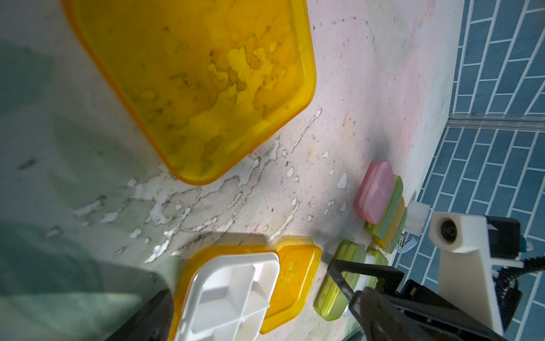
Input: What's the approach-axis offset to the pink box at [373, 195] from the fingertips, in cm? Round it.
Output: Roughly 15 centimetres ahead of the tips.
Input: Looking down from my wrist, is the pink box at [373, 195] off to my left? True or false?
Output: False
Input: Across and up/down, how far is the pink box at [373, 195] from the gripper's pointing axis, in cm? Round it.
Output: Shift 14 centimetres right and 4 centimetres down.
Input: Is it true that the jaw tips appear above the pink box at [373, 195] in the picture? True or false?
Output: False.
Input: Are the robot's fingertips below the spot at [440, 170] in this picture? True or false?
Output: True.
